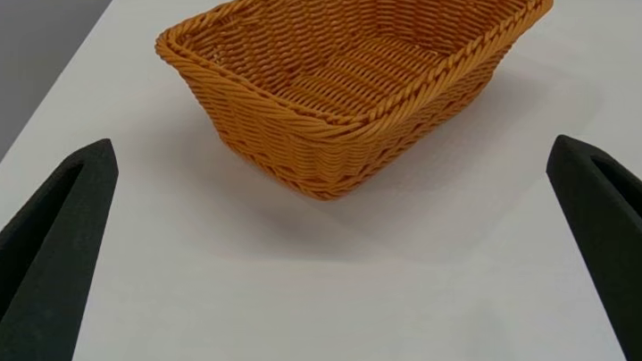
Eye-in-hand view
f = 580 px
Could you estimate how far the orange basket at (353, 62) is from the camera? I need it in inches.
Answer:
22.2
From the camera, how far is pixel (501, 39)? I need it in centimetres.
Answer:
42.0
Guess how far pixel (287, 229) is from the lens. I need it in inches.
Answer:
15.3
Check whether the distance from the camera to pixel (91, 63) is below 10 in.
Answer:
No.
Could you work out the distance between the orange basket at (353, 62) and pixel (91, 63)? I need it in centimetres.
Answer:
25.4
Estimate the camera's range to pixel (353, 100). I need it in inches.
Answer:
20.2
